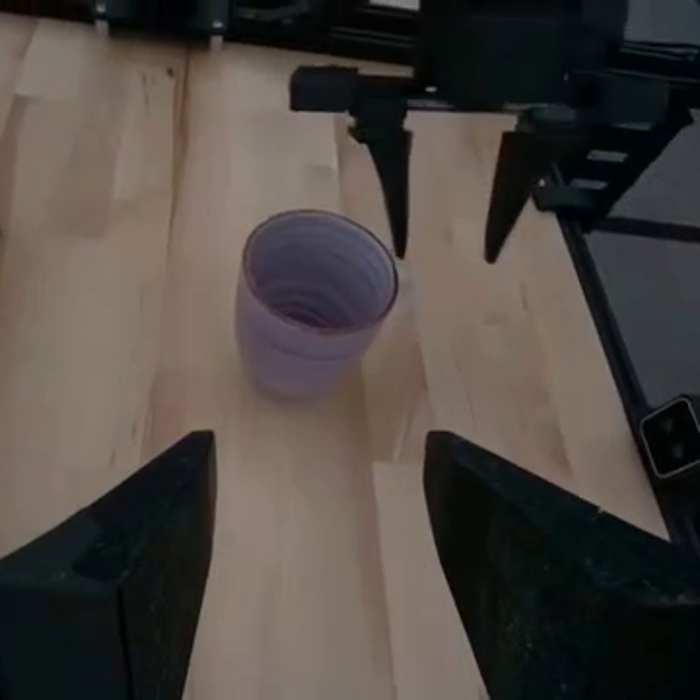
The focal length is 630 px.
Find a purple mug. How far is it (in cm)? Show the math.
Position in the image: (317, 282)
Opposite edges: (301, 397), (329, 214)
Apparent size = √((329 − 301)² + (397 − 214)²) = 185 px
Physical size ≈ 11.2 cm
Distance from the camera = focal length × physical size ÷ apparent size = 630 × 11.2 ÷ 185 = 38.1 cm
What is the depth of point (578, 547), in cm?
6.5
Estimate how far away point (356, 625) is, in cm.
34.9
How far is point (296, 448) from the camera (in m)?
0.40
